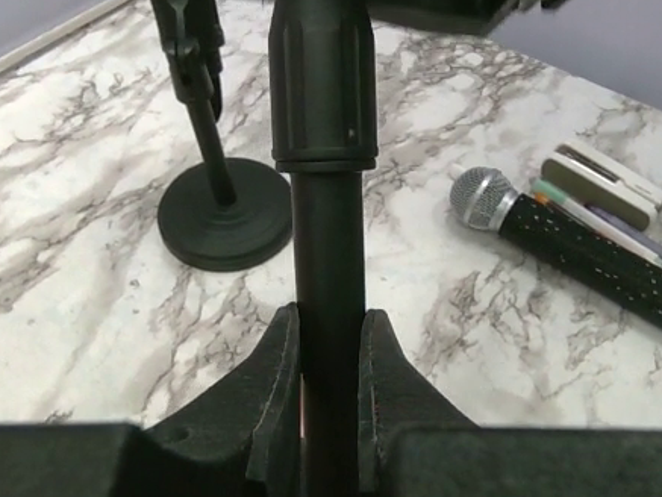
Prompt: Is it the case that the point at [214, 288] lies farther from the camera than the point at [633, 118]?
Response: Nope

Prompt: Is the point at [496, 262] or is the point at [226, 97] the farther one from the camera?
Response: The point at [226, 97]

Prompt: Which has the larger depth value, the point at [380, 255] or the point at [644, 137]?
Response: The point at [644, 137]

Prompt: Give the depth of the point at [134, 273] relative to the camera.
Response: 46.2 centimetres

